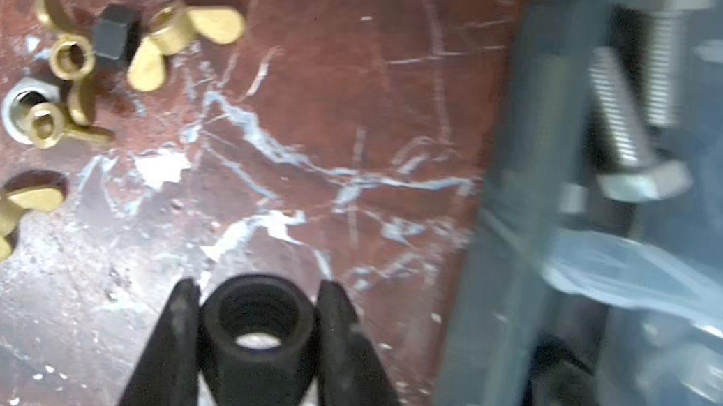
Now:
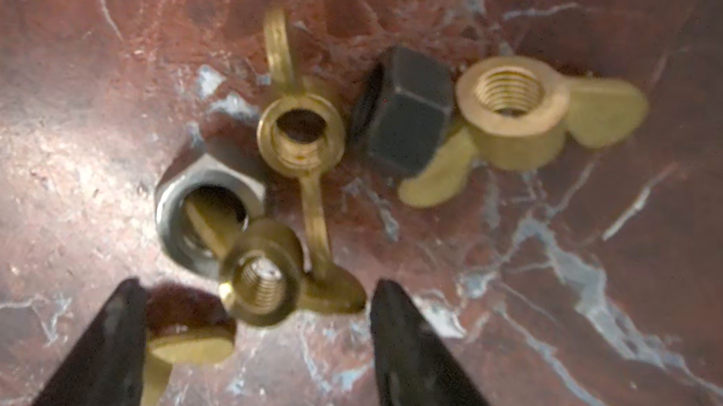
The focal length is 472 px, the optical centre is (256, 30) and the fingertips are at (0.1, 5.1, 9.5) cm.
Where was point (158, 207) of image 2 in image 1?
[4, 113]
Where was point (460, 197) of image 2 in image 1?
[170, 84]
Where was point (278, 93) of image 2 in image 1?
[60, 39]
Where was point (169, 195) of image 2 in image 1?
[7, 103]
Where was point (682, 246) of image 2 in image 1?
[289, 92]
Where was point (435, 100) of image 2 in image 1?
[116, 22]
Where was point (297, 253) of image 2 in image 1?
[66, 112]
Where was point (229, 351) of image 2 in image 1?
[61, 199]
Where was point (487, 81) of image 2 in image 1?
[157, 15]
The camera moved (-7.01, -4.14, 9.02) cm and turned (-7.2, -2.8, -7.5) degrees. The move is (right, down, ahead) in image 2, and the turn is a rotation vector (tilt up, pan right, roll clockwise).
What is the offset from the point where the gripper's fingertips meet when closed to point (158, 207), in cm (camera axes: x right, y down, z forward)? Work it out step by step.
In image 1: (4, 113)
Lens distortion: small
Without the rotation = (4, 113) rotated by (7.2, 2.8, 7.5) degrees = (31, 21)
Parallax in y = 21 − 207 = -186 px
Pixels from centre = 21 − 30 = -9 px
Depth = (focal length × move down − pixels from centre × move ahead) ÷ parallax = (472 × (-4.14) − (-9) × 9.02) ÷ (-186) = (-1954.08 − (-81.18)) ÷ (-186) = -1872.9 ÷ (-186) = 10.1 cm
Right of the camera ≈ -2.1 cm
Down from the camera ≈ 3.5 cm
From the fingertips = (right, down, depth) − fingertips = (-2.1, 3.5, 10.1) − (0.1, 5.1, 9.5) = (-2.2, -1.6, 0.6) cm
Is that point where the fingertips would close? maybe
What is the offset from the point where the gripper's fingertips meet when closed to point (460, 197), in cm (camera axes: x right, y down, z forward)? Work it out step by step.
In image 1: (170, 84)
Lens distortion: small
Without the rotation = (170, 84) rotated by (7.2, 2.8, 7.5) degrees = (192, 14)
Parallax in x = 192 − 460 = -268 px
Pixels from centre = 192 − 256 = -64 px
Depth = (focal length × move right − pixels from centre × move ahead) ÷ parallax = (472 × (-7.01) − (-64) × 9.02) ÷ (-268) = (-3308.72 − (-577.28)) ÷ (-268) = -2731.44 ÷ (-268) = 10.2 cm
Right of the camera ≈ 4.4 cm
Down from the camera ≈ 3.4 cm
From the fingertips = (right, down, depth) − fingertips = (4.4, 3.4, 10.2) − (0.1, 5.1, 9.5) = (4.3, -1.7, 0.7) cm
Is that point where the fingertips would close? maybe
